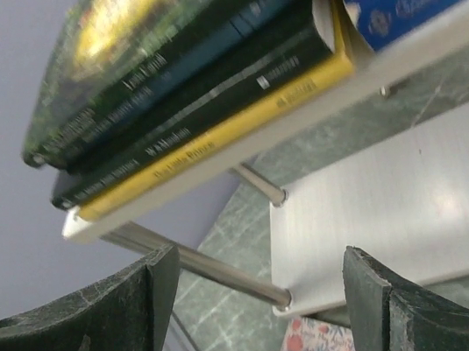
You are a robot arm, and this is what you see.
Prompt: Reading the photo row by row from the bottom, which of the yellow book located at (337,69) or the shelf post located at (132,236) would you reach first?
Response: the shelf post

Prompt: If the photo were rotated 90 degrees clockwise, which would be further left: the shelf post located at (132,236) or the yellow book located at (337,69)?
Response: the shelf post

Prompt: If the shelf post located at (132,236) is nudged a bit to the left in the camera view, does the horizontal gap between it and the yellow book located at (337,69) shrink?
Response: no

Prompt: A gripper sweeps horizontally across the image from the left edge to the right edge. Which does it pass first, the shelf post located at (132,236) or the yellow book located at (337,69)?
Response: the shelf post

